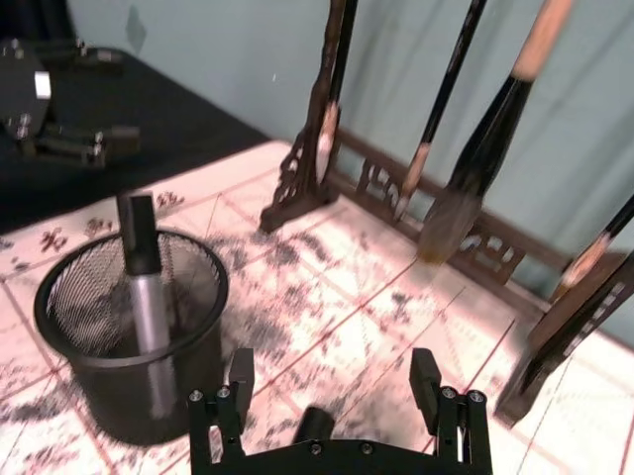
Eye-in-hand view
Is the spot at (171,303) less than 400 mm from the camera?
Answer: yes
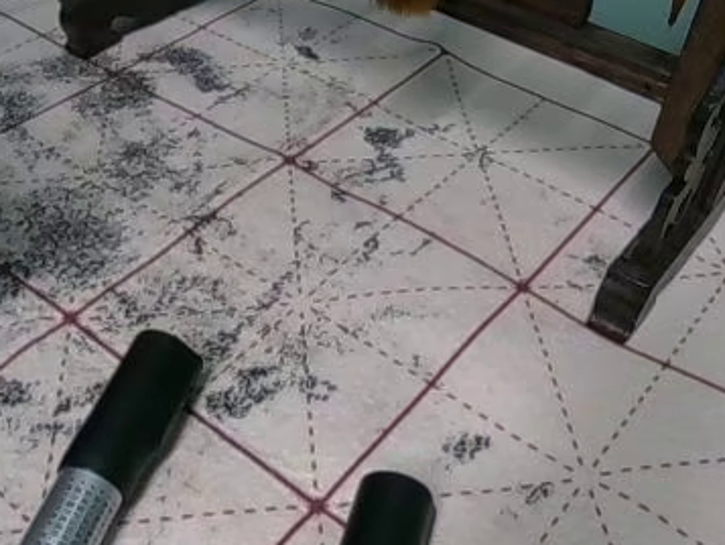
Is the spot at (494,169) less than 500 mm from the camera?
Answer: yes
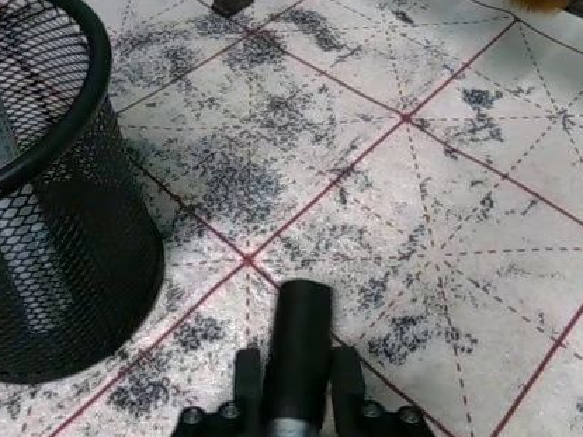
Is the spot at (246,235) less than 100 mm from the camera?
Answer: no
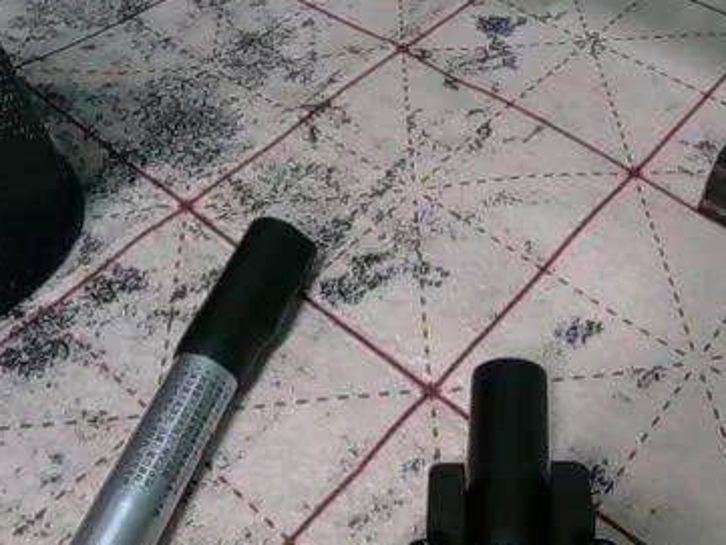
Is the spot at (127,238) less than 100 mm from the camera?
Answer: no
